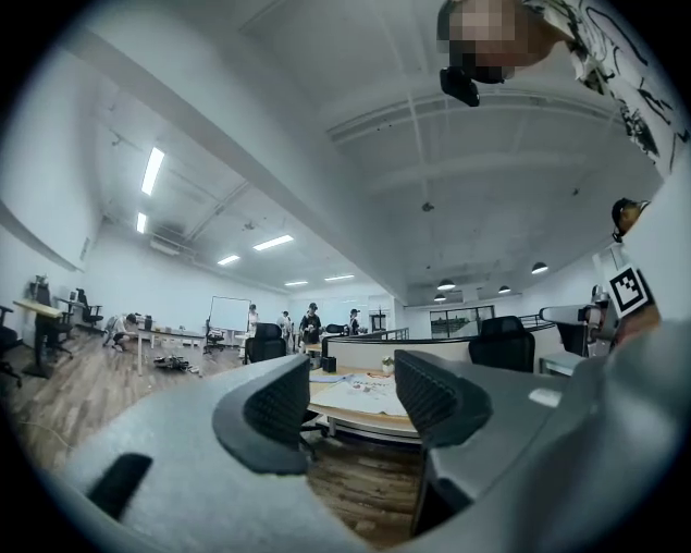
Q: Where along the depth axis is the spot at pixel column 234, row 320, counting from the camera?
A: 4.08m
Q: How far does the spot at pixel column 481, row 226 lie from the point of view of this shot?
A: 3.60m
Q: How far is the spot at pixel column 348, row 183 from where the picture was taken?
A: 2.22m
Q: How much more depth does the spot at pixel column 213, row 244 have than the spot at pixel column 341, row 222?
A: 2.67m
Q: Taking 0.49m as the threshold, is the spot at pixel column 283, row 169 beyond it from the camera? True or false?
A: true
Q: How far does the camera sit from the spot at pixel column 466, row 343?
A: 1.10m
